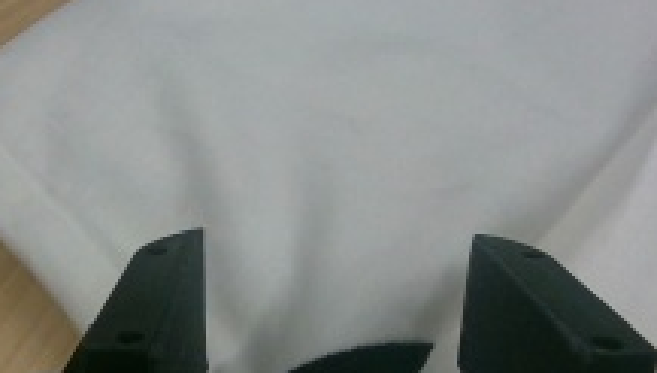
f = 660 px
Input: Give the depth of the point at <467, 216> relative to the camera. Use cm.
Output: 15.1 cm
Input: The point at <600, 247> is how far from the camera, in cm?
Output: 15.3 cm
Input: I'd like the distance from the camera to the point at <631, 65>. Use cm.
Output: 19.6 cm
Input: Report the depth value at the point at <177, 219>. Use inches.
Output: 6.2 in
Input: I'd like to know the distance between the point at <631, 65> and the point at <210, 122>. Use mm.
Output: 120 mm
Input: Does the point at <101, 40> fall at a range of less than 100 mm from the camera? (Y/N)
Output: N
